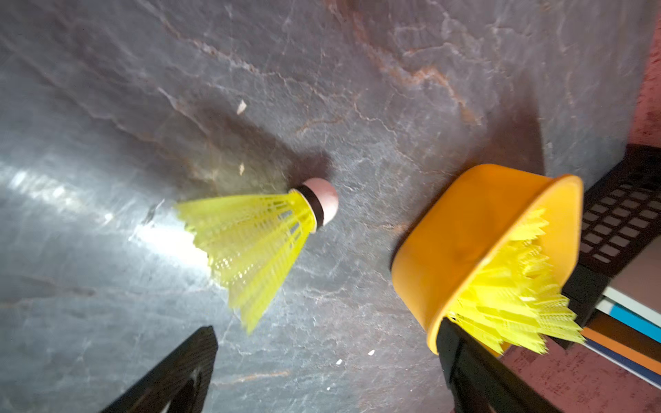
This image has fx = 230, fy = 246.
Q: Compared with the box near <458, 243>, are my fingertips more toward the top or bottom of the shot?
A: bottom
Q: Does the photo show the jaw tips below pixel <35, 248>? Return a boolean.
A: true
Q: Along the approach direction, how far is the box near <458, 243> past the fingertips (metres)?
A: 0.077
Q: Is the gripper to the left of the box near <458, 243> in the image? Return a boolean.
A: true
